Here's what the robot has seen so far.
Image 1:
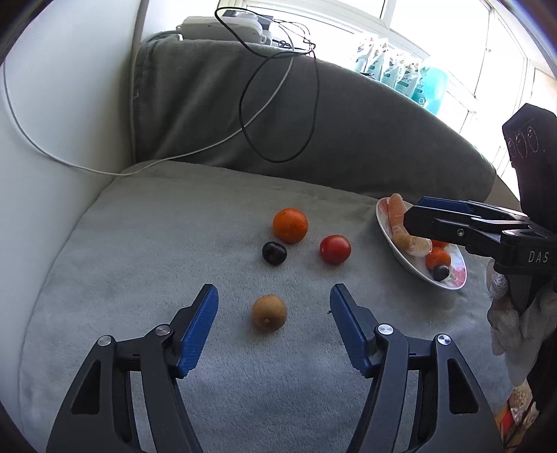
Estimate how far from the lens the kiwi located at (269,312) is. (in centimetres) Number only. 14.2
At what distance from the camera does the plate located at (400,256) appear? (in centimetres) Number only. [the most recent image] 20.3
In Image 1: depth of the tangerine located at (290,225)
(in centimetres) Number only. 21.2
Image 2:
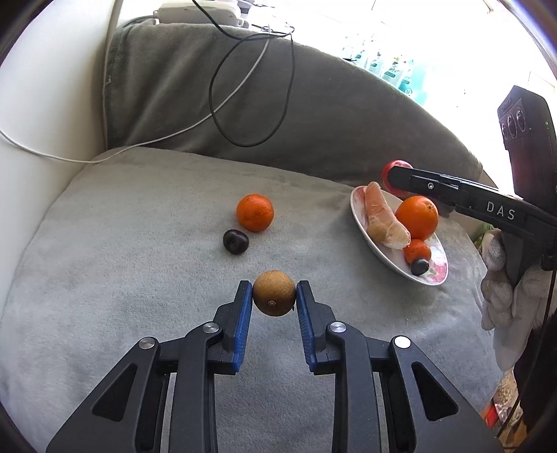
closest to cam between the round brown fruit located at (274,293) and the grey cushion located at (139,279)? round brown fruit
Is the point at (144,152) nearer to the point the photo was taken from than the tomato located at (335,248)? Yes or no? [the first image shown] No
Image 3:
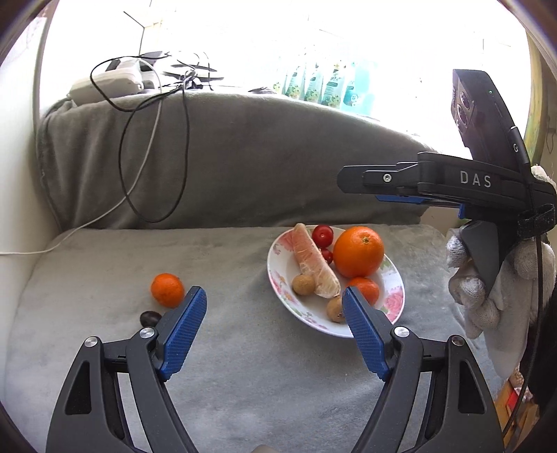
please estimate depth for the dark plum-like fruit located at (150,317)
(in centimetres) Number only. 16.9
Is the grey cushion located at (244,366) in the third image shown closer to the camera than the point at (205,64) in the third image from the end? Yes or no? Yes
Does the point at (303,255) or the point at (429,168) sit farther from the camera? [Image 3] point at (303,255)
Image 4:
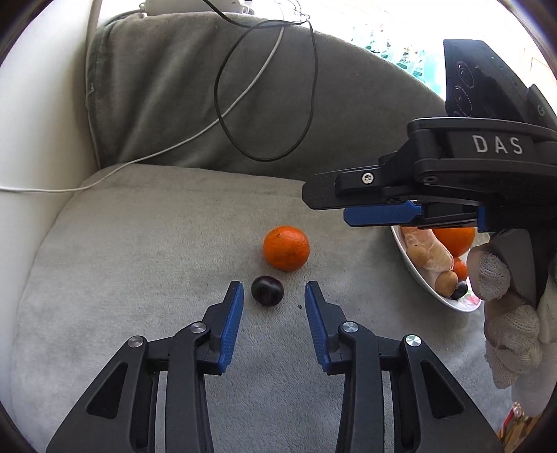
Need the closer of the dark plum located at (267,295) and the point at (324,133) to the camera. dark plum located at (267,295)
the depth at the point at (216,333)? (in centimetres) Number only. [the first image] 14.1
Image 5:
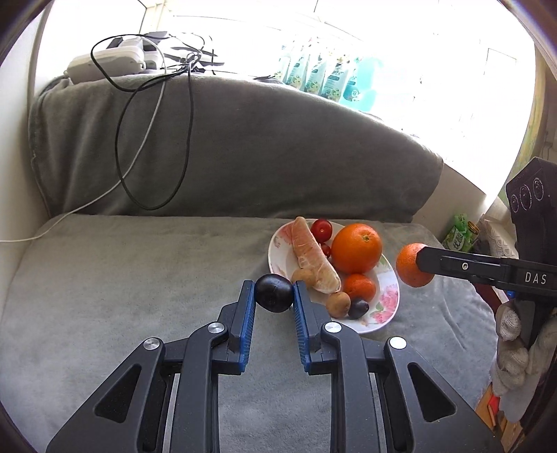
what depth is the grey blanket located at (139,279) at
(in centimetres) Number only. 19.5
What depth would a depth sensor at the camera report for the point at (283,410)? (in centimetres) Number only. 13.5
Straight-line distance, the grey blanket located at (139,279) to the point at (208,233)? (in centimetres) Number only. 11.1
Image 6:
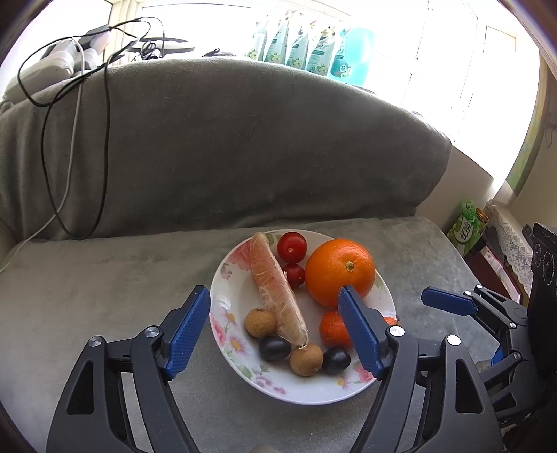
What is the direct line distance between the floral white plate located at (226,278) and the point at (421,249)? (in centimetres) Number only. 33.2
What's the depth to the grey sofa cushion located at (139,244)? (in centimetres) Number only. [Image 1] 17.7
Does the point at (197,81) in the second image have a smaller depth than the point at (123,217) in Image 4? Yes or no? No
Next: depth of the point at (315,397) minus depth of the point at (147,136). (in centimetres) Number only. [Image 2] -14.5
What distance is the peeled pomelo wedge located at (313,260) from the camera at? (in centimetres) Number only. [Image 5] 24.8
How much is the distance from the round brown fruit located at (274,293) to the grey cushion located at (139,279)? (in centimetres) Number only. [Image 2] 11.0
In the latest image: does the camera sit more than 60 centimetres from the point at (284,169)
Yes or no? No
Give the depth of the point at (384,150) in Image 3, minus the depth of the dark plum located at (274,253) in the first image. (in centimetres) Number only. 13.7
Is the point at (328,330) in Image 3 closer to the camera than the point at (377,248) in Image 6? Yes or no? Yes
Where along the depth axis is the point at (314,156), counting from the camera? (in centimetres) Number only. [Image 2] 33.2
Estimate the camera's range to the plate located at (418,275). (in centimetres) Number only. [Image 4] 16.0
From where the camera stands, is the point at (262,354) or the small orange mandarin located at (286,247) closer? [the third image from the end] point at (262,354)
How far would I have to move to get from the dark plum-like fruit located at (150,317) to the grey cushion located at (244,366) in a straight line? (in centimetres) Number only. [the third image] 10.0
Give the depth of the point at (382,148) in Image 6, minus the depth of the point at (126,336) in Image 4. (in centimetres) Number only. 16.8
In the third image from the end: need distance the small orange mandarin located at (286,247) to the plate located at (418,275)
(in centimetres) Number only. 12.5
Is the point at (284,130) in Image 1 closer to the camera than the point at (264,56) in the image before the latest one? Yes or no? Yes
